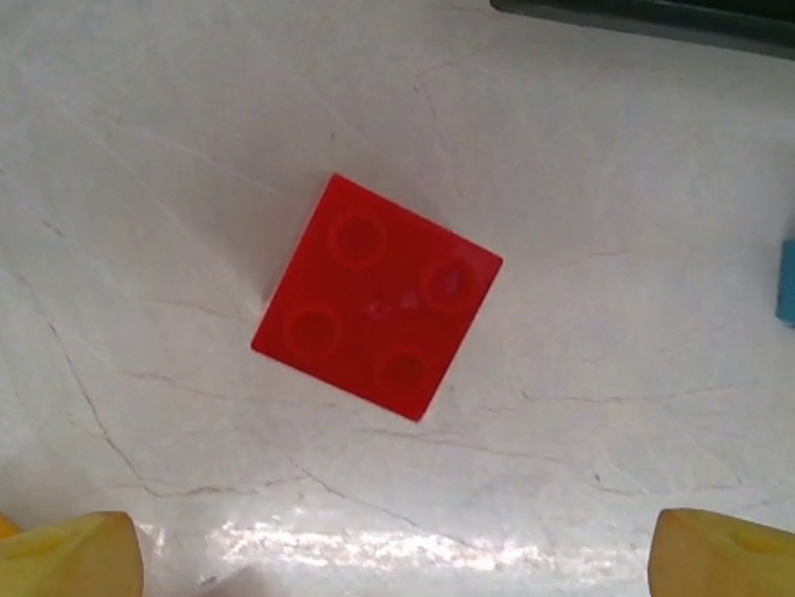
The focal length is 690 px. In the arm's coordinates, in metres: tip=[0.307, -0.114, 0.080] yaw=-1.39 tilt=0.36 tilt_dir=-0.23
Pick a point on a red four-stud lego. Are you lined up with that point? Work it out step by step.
Red four-stud lego: pixel (378, 299)
Going straight down, the gripper lands at: (350, 411)
Offset right in the picture ≈ 0.002 m
Offset up in the picture ≈ 0.031 m
Picture right, in the arm's axes = (cos(yaw), sin(yaw)) = (cos(-1.39), sin(-1.39)) = (0.180, -0.984)
Picture up, in the arm's axes = (-sin(yaw), cos(yaw)) = (0.984, 0.180)
Move = offset right × picture right + offset up × picture up = 0.002 × (0.180, -0.984) + 0.031 × (0.984, 0.180) = (0.031, 0.004) m
New position = tip + move = (0.307, -0.114) + (0.031, 0.004) = (0.338, -0.110) m
Length of the move = √(0.031² + 0.004²) = 0.031 m
Lined up (within 0.02 m)? 0.031 ≥ 0.02, so no
